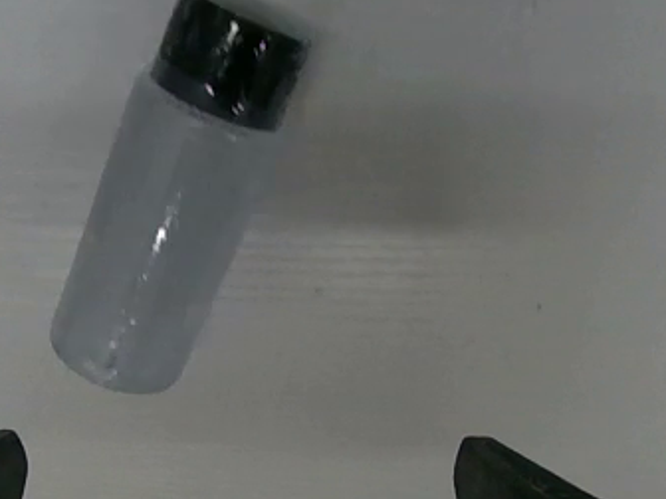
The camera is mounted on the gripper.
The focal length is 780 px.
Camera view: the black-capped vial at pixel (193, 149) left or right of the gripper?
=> left
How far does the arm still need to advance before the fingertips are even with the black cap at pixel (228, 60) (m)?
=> approximately 0.062m
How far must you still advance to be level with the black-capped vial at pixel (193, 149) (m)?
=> approximately 0.055m
